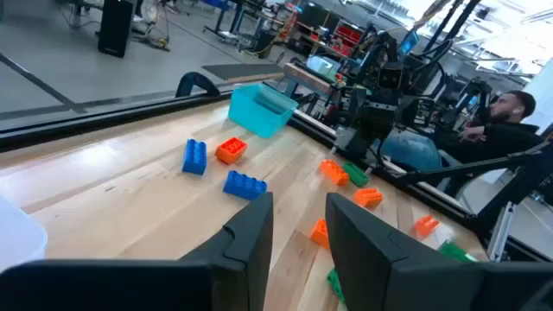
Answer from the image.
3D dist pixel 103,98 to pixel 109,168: 86.6 in
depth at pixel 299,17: 181.3 in
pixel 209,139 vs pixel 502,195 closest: pixel 209,139
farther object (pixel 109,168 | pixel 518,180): pixel 518,180
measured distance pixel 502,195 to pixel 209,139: 26.7 in
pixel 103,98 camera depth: 85.2 in
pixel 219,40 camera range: 215.5 in
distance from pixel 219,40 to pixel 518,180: 222.7 in
